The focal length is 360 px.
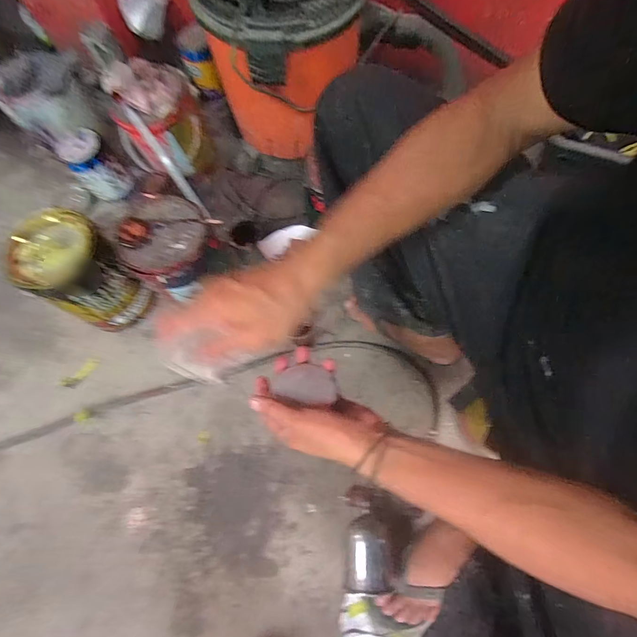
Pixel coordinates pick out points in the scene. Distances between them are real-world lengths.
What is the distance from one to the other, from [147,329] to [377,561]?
0.655 meters

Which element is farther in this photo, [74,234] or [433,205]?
[74,234]

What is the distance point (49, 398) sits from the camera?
2.590 ft

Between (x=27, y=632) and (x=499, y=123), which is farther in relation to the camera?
(x=27, y=632)

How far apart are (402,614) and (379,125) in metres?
0.709

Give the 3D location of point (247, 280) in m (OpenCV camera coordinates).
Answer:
(-0.062, -0.033, 0.324)

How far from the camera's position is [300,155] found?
879 millimetres

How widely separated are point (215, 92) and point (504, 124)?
3.284ft

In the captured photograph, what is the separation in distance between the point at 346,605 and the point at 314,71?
0.961 metres

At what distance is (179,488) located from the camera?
684mm

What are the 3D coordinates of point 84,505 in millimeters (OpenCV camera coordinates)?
(-443, 357, 690)

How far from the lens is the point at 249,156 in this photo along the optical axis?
3.125 feet

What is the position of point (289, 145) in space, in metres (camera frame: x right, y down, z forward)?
(-0.064, -0.404, 0.857)

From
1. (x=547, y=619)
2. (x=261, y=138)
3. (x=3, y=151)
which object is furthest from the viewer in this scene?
(x=3, y=151)

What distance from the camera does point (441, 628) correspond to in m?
0.432

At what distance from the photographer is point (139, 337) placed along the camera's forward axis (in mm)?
814

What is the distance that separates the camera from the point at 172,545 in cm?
64.4

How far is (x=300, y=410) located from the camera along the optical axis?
0.371m

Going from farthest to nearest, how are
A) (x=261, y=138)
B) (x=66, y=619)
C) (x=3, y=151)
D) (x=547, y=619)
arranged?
1. (x=3, y=151)
2. (x=261, y=138)
3. (x=66, y=619)
4. (x=547, y=619)

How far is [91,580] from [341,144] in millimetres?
808

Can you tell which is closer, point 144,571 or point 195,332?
point 195,332

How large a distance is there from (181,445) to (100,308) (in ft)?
1.033

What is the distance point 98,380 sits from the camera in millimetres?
782
